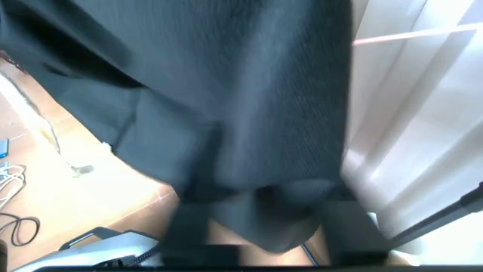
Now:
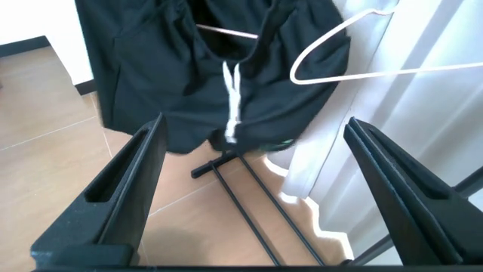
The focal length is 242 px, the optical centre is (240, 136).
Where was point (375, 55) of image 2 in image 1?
[417, 15]
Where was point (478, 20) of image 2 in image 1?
out of view
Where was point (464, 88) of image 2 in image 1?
out of view
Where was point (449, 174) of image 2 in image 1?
out of view
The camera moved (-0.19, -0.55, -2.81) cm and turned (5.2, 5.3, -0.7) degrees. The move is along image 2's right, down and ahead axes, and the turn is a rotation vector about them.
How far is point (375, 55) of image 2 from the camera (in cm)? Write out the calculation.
Match in image 1: (417, 15)
Lens distortion: small
With the camera's turn undone = (417, 15) rotated by (-5.2, -5.3, 0.7) degrees = (380, 49)
Shift in y = 49 - 55 = -6 px, too small to triangulate
Depth by eye ≈ 59.9 cm
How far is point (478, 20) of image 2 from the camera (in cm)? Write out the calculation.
Match in image 1: out of view, so can't triangulate
Depth by eye ≈ 40.8 cm
